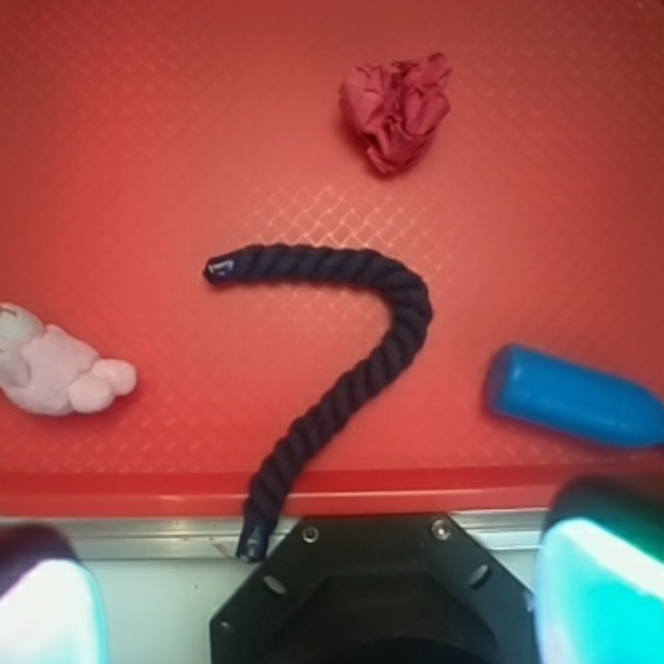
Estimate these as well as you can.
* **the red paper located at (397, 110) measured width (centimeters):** 4.8
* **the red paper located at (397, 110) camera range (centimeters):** 28.2
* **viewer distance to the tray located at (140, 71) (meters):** 0.299
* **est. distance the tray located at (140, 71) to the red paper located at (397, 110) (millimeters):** 132
